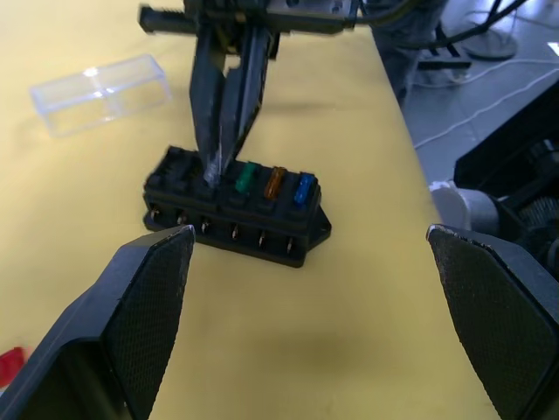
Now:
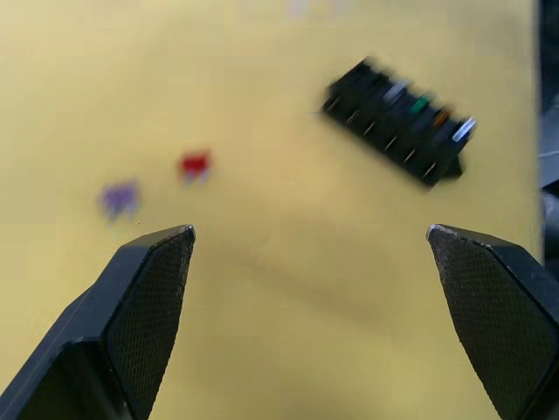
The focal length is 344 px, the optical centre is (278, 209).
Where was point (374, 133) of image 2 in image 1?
[213, 226]
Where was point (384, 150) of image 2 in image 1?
[233, 240]
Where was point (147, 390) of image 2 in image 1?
on the gripper
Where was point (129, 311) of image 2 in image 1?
on the gripper
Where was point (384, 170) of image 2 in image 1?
[245, 259]
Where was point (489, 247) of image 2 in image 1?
on the gripper
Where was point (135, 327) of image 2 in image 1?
on the gripper
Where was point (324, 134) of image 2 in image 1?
hidden
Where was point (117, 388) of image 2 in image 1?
on the gripper
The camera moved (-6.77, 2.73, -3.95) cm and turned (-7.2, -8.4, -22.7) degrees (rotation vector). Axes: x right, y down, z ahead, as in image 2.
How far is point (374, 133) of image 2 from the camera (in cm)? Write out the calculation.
In image 1: (213, 226)
Lens distortion: small
Corrected for the turn = (213, 226) rotated by (7.2, 8.4, 22.7) degrees = (270, 167)
Disparity in x = 270 - 374 = -104 px
Pixels from centre = 270 - 278 = -8 px
Depth = (focal length · move right - pixels from centre · move ahead) / disparity = (344 · (-6.77) - (-8) · (-3.95)) / (-104) = (-2328.88 - 31.6) / (-104) = -2360.48 / (-104) = 22.7 cm
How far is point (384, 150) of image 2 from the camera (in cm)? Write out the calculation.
In image 1: (233, 240)
Lens distortion: small
Corrected for the turn = (233, 240) rotated by (7.2, 8.4, 22.7) degrees = (283, 188)
Disparity in x = 283 - 384 = -101 px
Pixels from centre = 283 - 278 = 5 px
Depth = (focal length · move right - pixels from centre · move ahead) / disparity = (344 · (-6.77) - 5 · (-3.95)) / (-101) = (-2328.88 - (-19.75)) / (-101) = -2309.13 / (-101) = 22.9 cm
